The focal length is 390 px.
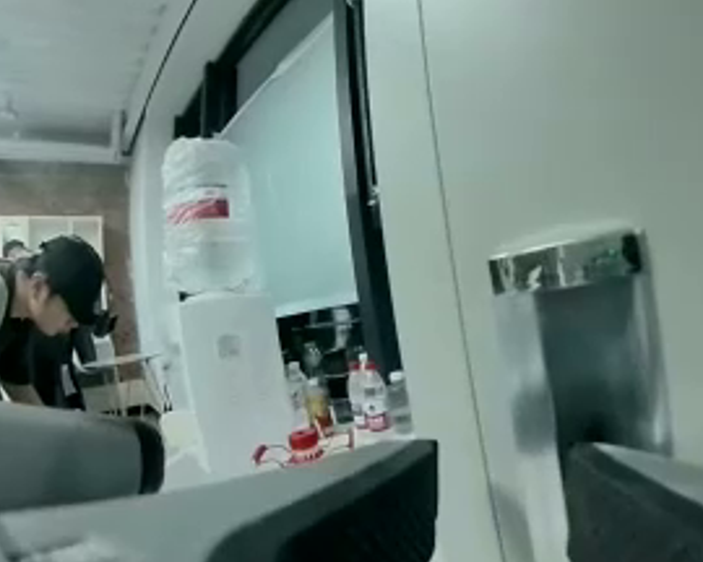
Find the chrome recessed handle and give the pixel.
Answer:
[579,360]

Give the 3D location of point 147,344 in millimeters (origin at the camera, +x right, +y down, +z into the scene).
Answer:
(-1891, 583, 3740)

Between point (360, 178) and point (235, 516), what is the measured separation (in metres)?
1.31

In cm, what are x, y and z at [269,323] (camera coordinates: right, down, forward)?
(-24.7, 12.8, 124.8)

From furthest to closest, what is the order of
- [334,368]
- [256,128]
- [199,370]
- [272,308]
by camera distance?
[256,128]
[334,368]
[272,308]
[199,370]

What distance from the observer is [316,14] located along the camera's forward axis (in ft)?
6.11

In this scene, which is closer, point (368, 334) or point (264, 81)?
point (368, 334)

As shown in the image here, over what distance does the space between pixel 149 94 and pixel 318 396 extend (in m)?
3.24

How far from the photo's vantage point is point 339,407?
1.36 meters

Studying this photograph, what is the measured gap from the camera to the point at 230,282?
1.26 m

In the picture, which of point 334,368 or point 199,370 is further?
point 334,368

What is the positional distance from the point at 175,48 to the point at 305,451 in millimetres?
2956

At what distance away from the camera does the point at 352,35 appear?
135.5 centimetres

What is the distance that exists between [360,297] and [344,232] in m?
0.35

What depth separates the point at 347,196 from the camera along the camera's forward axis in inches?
53.12

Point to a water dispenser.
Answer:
(201, 282)

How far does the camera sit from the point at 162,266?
3.57 metres

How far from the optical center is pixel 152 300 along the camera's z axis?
350.8 centimetres

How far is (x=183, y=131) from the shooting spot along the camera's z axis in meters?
3.65
